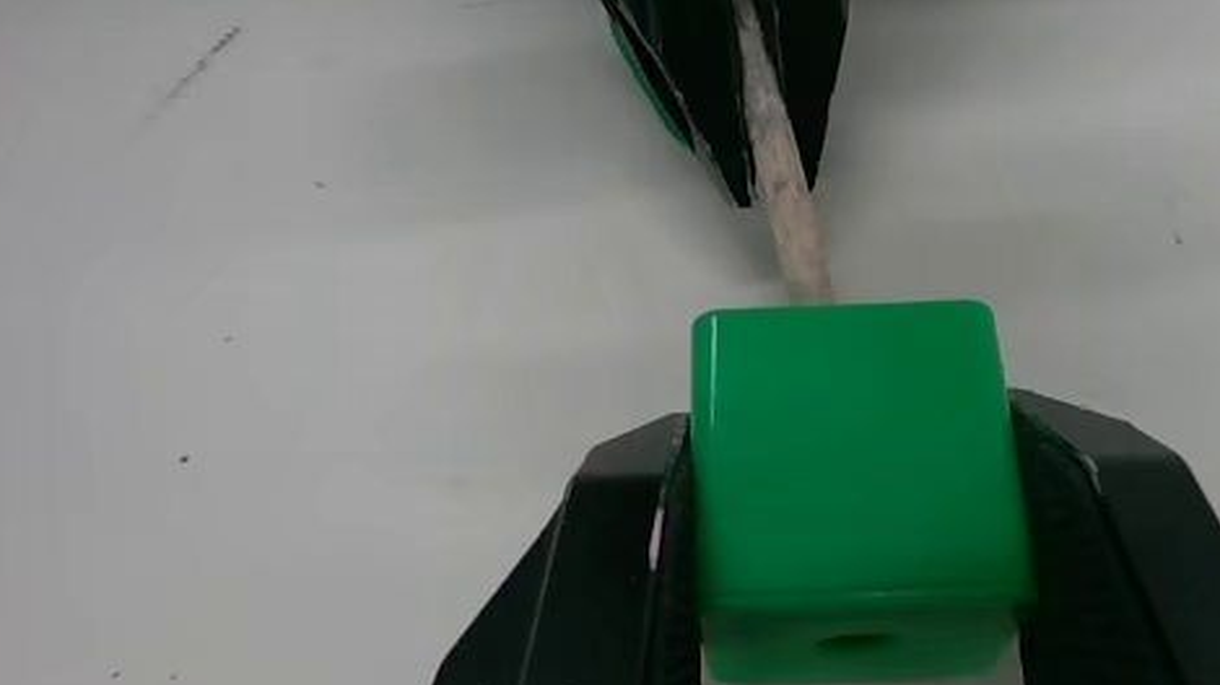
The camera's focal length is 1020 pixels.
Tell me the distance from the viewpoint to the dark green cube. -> 81 millimeters
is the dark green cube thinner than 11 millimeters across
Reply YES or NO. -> NO
